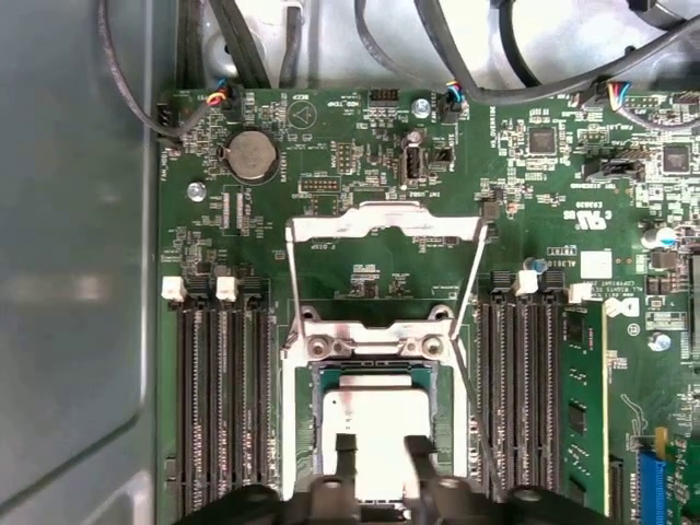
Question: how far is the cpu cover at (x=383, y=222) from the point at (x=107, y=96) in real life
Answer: 105mm.

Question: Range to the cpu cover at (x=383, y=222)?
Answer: 131mm.

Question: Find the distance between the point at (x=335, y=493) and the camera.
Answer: 100mm.

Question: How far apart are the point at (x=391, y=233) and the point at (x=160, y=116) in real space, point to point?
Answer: 105mm.

